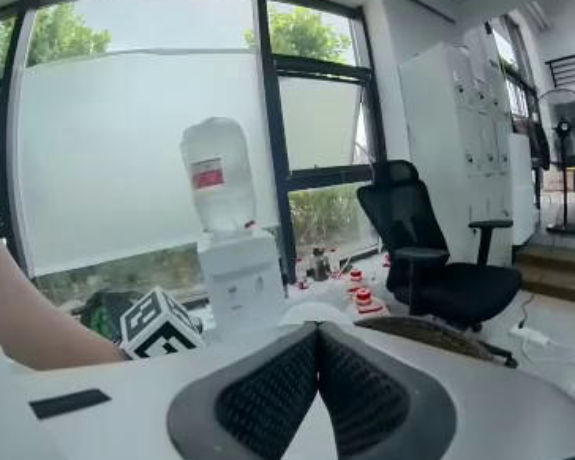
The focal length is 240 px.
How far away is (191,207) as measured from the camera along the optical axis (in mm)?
1434

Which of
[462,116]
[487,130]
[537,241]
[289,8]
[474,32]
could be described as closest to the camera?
[462,116]

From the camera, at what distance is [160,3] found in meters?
1.108

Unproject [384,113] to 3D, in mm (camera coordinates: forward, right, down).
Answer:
(1672, 774, -942)

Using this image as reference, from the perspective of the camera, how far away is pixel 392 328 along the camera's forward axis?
546 mm

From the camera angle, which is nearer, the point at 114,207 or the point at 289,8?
the point at 114,207

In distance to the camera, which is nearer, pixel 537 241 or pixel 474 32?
pixel 537 241

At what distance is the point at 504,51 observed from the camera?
274.6cm

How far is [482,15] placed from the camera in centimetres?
138.5

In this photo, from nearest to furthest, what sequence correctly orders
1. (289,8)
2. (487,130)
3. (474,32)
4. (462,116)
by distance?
(462,116)
(487,130)
(289,8)
(474,32)

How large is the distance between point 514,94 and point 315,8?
15.048 feet

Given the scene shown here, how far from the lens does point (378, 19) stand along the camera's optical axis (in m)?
1.408

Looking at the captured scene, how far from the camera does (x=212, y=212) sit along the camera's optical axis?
92.7 centimetres

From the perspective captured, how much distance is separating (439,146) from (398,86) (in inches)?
22.76

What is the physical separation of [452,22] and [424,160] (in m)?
1.972

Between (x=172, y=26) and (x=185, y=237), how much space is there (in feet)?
4.551

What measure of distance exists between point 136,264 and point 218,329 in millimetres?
792

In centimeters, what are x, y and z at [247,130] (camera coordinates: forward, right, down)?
(146.6, -27.3, -64.1)

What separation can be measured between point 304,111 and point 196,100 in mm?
750

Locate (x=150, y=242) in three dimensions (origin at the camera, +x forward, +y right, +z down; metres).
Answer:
(1.381, -0.832, 0.088)

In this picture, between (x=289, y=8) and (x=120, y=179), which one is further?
(x=289, y=8)

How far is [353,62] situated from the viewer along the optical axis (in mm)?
1679

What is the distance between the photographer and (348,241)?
188.7 cm
